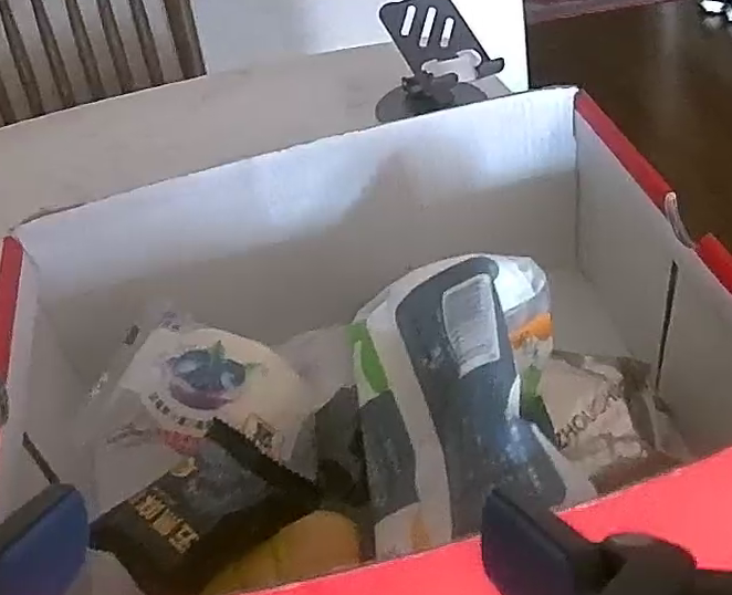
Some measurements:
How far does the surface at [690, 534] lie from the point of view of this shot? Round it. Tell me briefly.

It's roughly 24 cm from the lens.

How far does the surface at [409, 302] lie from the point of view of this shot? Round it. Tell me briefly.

It's roughly 29 cm from the lens.

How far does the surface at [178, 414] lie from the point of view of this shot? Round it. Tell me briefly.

It's roughly 31 cm from the lens.

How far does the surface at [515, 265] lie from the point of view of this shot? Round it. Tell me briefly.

It's roughly 27 cm from the lens.

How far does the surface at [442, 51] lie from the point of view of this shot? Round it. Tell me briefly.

It's roughly 54 cm from the lens.

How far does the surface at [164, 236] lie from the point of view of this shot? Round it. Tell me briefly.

It's roughly 37 cm from the lens.

